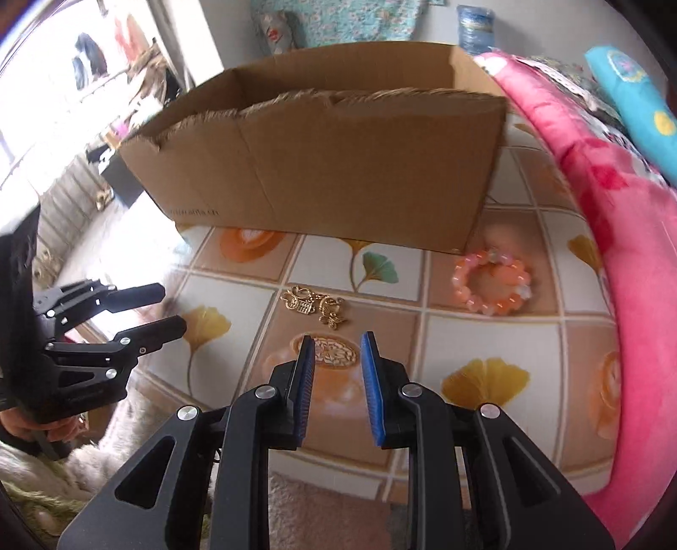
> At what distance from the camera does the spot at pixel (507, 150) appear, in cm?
Depth: 21.3 cm.
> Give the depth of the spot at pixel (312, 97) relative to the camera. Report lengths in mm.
The depth is 99 mm.
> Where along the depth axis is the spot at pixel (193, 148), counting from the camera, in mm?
Roughly 143 mm.
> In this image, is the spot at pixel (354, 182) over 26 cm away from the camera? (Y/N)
N.
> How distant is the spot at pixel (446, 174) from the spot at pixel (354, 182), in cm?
5.3 cm or so.
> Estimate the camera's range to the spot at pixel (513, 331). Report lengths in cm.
13.0 cm or so.
